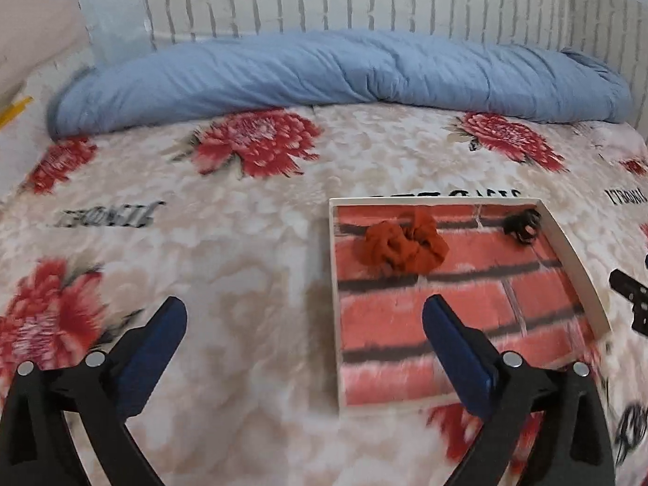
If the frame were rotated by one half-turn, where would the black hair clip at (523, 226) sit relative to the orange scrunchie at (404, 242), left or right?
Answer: Left.
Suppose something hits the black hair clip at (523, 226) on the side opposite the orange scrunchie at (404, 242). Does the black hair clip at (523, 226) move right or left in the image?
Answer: Left.
